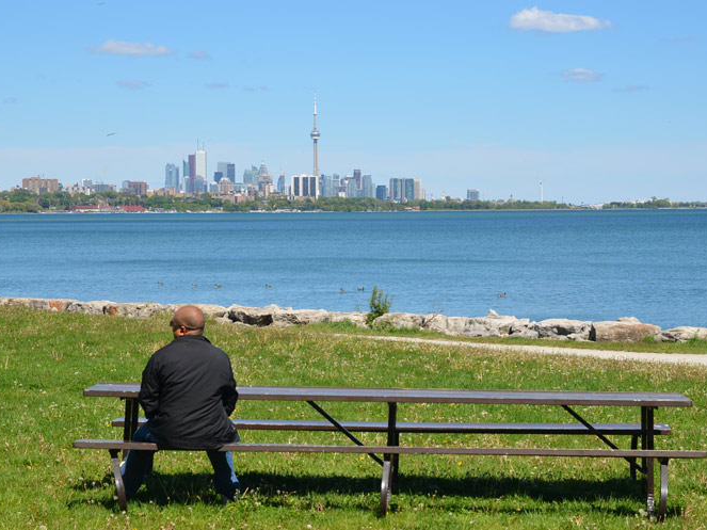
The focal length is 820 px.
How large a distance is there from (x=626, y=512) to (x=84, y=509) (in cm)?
465

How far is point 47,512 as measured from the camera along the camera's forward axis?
6877 millimetres

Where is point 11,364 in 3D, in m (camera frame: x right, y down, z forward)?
(-5.34, 1.55, 12.76)

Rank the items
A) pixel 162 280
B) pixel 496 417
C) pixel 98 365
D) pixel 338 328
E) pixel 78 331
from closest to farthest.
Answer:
pixel 496 417, pixel 98 365, pixel 78 331, pixel 338 328, pixel 162 280

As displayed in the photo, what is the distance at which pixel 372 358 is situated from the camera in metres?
14.8

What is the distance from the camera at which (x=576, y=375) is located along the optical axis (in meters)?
13.6

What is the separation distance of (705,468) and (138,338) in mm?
10875

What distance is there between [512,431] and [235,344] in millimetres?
8920

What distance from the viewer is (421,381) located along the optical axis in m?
12.9

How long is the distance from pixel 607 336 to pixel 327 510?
59.8 feet

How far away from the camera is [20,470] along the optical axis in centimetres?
792

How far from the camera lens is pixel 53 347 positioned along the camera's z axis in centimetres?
1442

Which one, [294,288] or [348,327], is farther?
[294,288]

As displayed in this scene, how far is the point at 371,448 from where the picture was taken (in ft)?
23.0

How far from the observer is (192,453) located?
884 cm

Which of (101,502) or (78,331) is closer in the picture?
(101,502)

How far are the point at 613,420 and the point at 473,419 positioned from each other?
72.3 inches

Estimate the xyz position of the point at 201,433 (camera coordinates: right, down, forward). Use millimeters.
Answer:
(-1276, 1411, 6844)

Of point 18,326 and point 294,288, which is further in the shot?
point 294,288

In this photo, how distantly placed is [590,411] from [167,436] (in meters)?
6.43

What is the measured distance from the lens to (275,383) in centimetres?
1234

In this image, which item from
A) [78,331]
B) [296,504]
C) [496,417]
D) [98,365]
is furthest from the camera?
[78,331]

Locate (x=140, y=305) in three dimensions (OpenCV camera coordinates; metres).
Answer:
(-7.43, 1.41, 28.47)
